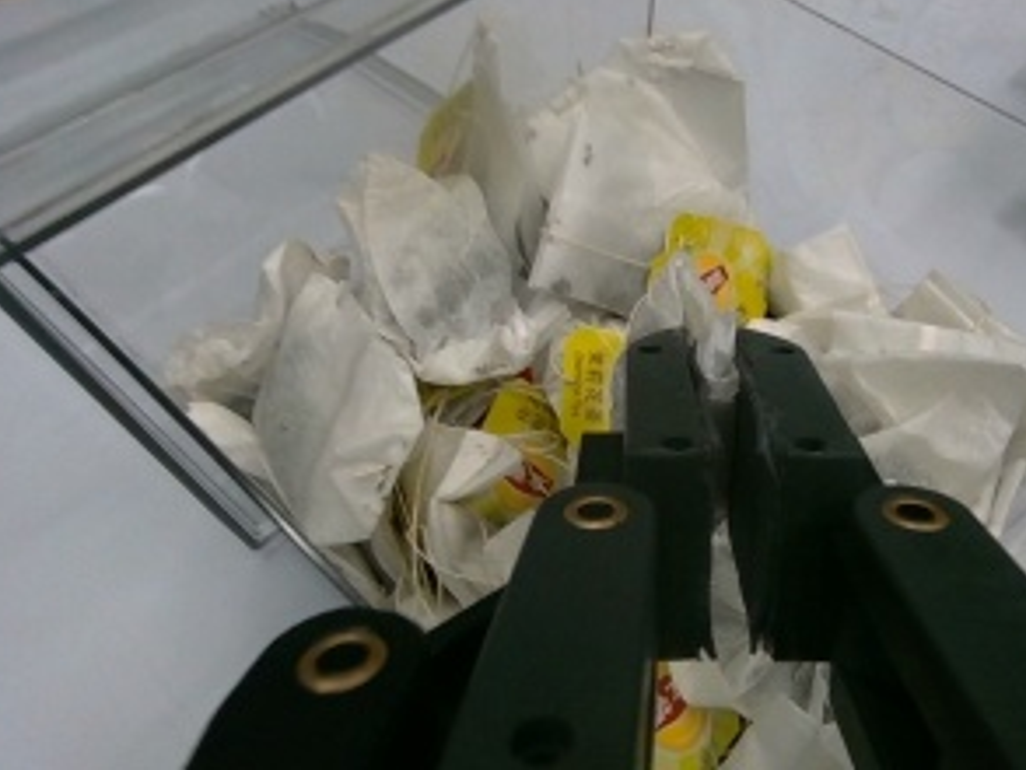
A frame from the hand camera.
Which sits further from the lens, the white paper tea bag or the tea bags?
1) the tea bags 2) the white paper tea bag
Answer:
1)
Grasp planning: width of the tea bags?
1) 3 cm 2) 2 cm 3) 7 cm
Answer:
1)
